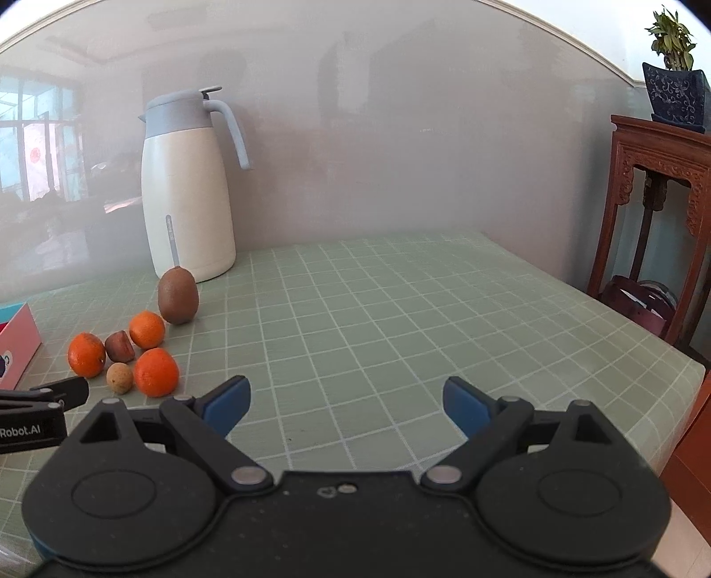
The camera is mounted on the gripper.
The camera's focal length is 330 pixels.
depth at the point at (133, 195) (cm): 44.7
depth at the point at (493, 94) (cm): 54.4
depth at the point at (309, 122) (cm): 48.5
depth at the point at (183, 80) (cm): 39.2
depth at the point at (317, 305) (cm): 36.5
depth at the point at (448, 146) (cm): 56.9
